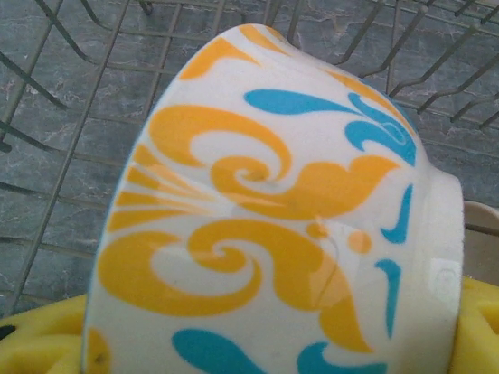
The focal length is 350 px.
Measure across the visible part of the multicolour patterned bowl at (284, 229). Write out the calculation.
Physical span: about 6.6 cm
Edges: (114, 199), (461, 199)
Span in the image = 461 - 114 = 347 px
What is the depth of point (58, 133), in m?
0.264
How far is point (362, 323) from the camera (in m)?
0.057
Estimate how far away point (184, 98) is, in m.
0.061
